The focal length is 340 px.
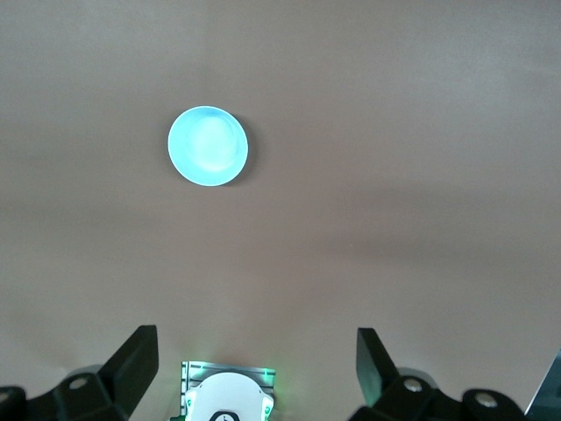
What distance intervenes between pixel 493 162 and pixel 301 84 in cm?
34.4

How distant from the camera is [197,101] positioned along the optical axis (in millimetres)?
529

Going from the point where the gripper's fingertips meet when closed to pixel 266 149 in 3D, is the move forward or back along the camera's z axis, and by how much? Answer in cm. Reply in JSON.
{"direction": "forward", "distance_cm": 39.0}

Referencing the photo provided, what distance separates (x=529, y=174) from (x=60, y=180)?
79.4 centimetres

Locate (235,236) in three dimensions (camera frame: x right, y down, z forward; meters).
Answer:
(-0.084, 0.044, 0.605)

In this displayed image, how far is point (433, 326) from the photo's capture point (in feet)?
2.204

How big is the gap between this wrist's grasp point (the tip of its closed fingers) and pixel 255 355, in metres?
0.581

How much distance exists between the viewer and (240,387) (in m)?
0.685

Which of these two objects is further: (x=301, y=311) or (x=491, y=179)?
(x=301, y=311)

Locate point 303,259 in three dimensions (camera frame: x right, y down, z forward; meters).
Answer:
(0.038, 0.086, 0.621)

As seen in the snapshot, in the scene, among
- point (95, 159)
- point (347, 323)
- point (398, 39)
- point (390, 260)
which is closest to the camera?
point (398, 39)

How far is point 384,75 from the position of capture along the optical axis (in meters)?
0.517

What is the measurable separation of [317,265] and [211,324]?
242mm

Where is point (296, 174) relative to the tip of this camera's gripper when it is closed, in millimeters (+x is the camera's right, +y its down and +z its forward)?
(34, -121, 405)

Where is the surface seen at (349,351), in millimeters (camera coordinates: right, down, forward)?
(136, 285, 691)

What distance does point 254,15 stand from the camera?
1.604 ft

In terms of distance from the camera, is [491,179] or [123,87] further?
[491,179]

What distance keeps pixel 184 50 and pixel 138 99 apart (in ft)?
0.343

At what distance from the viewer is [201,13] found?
488 millimetres

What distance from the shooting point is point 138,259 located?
2.030 feet

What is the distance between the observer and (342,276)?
0.633 metres

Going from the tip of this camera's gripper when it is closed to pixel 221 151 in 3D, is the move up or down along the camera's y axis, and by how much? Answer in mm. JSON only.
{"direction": "up", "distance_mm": 158}

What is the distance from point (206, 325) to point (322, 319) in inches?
9.00

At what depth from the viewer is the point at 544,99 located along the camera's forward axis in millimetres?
529

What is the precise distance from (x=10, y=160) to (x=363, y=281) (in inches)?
25.41

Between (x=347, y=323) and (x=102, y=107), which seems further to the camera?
(x=347, y=323)

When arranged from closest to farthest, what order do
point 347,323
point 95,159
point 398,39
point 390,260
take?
point 398,39, point 95,159, point 390,260, point 347,323
